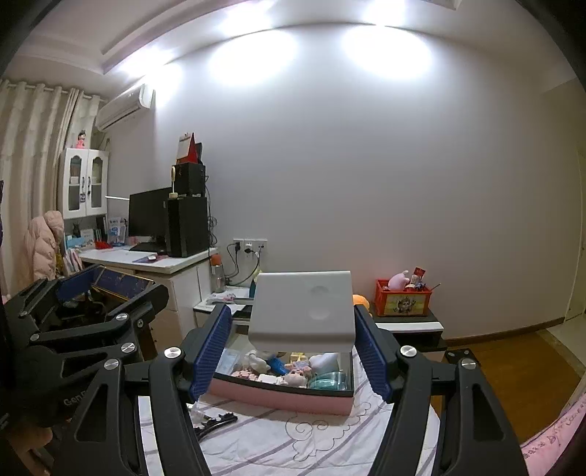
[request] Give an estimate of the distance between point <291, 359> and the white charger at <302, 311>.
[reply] 0.32 m.
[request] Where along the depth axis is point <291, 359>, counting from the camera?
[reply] 0.38 m.
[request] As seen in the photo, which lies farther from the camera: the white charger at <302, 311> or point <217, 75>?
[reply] Point <217, 75>.
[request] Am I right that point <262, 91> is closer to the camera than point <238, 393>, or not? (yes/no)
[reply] No.
